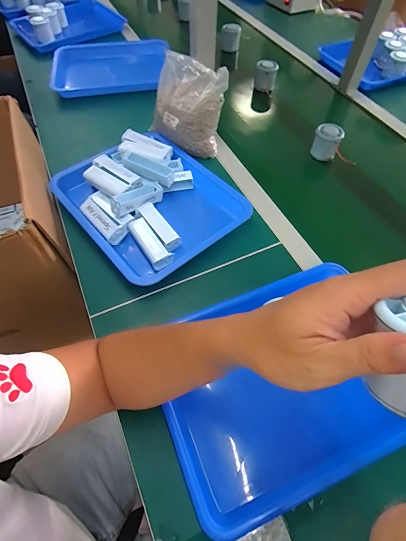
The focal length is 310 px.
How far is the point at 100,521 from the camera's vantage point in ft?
1.492

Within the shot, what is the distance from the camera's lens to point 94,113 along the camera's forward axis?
848mm

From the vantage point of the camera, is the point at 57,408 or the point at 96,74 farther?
the point at 96,74

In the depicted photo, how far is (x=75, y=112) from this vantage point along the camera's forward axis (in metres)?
0.833

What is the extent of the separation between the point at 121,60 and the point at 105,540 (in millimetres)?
1180

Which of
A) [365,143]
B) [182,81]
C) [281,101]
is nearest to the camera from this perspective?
[182,81]

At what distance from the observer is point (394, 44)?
91.1 centimetres

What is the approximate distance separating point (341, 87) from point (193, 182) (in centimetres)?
57.9

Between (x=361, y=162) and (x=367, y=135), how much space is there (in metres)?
0.122

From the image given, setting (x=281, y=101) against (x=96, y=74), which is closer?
(x=96, y=74)

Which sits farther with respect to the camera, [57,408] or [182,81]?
[182,81]

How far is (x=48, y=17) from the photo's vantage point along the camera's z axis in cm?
100.6

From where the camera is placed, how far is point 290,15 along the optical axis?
123.4 cm

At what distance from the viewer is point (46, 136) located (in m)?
0.834

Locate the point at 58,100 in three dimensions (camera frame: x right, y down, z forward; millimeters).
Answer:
(-387, -454, 829)

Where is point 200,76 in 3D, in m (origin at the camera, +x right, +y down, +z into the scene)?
(-0.004, -0.388, 0.620)

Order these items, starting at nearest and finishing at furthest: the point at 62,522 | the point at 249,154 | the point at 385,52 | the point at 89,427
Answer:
the point at 62,522
the point at 89,427
the point at 385,52
the point at 249,154

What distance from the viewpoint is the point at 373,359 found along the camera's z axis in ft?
0.504

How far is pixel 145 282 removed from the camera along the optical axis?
0.485m

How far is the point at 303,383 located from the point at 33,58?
119.3 centimetres

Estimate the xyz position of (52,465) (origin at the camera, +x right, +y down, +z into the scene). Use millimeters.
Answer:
(-232, 302, 479)

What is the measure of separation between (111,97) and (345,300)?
2.941 feet

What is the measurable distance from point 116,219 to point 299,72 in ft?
5.429
